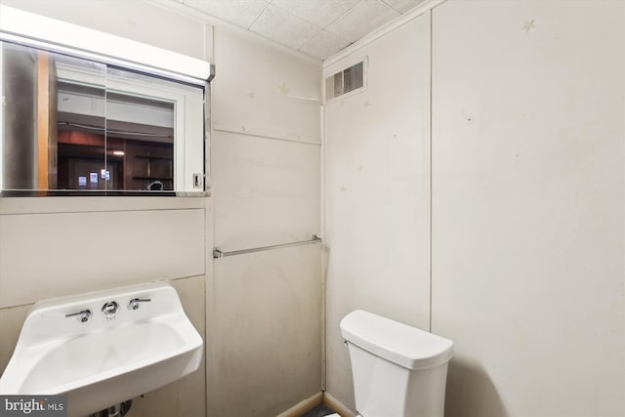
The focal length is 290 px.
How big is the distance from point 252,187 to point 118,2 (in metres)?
0.99

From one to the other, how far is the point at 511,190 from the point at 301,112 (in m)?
1.22

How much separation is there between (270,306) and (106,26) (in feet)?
5.15

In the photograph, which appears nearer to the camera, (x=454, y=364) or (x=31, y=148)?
(x=31, y=148)

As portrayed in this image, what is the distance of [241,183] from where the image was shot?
1608 millimetres

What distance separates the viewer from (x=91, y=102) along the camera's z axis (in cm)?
115

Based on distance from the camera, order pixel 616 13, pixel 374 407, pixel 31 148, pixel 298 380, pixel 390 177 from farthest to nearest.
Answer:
pixel 298 380, pixel 390 177, pixel 374 407, pixel 31 148, pixel 616 13

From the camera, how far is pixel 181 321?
125 cm

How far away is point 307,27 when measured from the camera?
1547 millimetres

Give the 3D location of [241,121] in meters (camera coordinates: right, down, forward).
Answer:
(-0.39, -0.47, 1.60)

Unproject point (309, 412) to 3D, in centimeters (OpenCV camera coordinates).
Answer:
(-2, 130, 186)

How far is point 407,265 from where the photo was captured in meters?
1.47

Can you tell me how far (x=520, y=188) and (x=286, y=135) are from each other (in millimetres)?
1213

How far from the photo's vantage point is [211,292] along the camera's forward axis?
1521 mm

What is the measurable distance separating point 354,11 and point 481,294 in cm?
141

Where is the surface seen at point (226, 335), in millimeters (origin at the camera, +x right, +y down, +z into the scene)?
(-464, 682, 1572)

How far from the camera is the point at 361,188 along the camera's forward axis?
1.69 metres

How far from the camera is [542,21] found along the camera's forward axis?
104 centimetres

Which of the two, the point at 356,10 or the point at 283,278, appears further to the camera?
the point at 283,278

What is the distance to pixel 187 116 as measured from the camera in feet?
4.49

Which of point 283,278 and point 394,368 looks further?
point 283,278

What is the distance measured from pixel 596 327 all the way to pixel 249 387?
159cm

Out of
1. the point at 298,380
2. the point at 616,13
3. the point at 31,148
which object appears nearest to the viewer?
the point at 616,13
